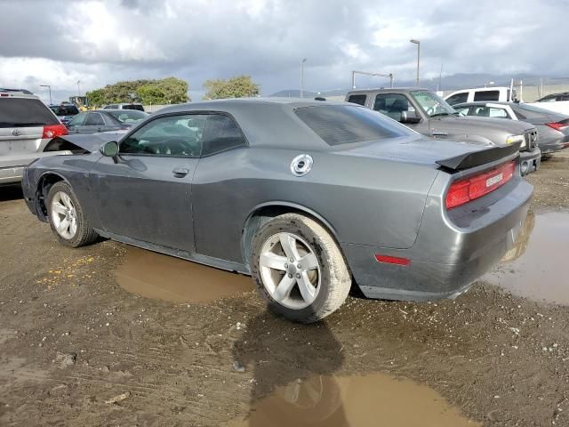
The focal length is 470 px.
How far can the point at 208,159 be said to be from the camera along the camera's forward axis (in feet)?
11.8

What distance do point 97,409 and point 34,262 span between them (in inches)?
112

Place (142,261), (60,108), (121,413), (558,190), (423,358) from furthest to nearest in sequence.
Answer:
(60,108), (558,190), (142,261), (423,358), (121,413)

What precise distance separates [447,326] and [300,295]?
103 centimetres

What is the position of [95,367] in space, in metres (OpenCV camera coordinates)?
(-1.14, 0.93, 2.80)

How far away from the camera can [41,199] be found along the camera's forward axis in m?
5.41

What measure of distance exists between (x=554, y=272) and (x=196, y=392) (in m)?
3.31

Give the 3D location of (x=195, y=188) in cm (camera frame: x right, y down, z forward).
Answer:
(-69, -19, 358)

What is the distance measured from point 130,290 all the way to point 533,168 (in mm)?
6835

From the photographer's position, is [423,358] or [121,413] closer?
[121,413]

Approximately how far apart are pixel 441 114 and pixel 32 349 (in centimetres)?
734

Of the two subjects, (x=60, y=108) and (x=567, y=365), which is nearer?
(x=567, y=365)

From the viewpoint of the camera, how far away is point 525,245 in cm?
490

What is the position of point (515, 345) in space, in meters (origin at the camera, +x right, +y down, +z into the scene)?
(1.44, 0.82, 2.90)

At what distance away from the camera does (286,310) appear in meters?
3.25

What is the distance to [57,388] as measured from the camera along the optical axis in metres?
2.60

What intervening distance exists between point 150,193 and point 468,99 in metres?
14.0

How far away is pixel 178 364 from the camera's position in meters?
2.82

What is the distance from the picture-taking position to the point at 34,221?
645 centimetres

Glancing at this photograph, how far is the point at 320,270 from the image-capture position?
305 centimetres

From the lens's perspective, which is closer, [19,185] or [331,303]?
[331,303]

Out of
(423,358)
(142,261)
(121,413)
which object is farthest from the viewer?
(142,261)

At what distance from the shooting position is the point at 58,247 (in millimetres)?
5207
